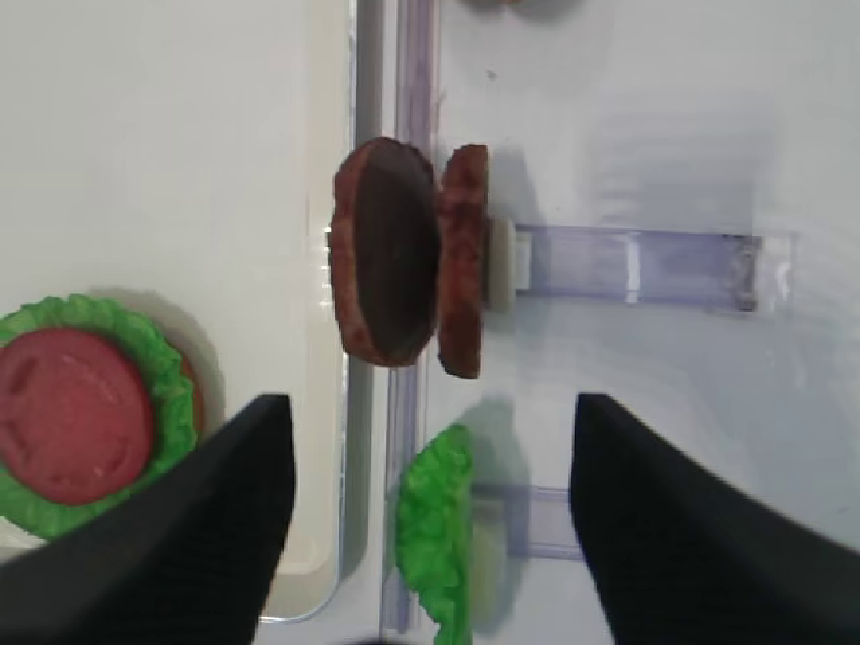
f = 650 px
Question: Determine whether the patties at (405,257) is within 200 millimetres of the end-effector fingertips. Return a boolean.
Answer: True

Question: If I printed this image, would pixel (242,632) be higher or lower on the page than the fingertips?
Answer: Lower

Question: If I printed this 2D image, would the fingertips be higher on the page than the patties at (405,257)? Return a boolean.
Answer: False

